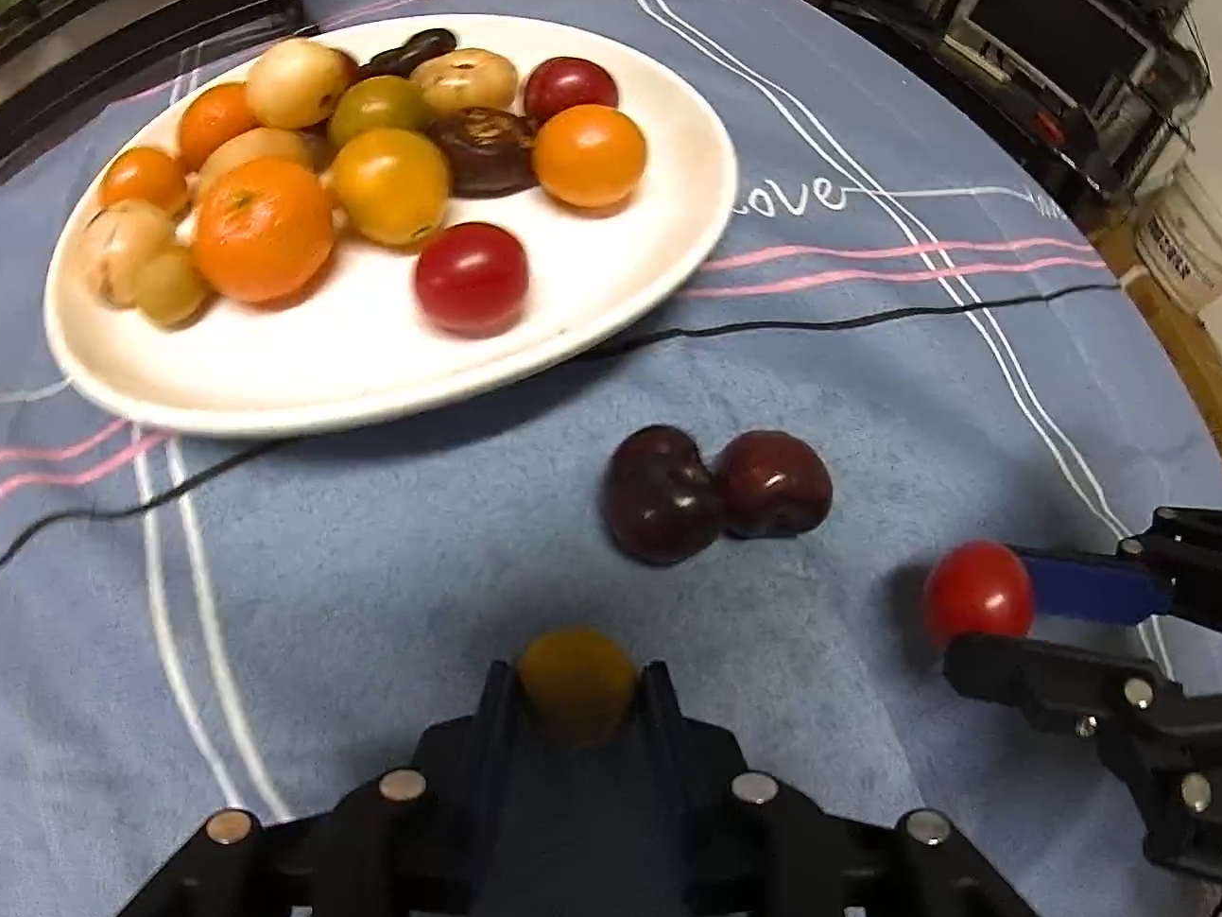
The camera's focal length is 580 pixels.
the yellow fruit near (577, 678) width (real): 22 millimetres
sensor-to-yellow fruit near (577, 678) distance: 115 millimetres
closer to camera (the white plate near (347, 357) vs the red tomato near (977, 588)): the red tomato
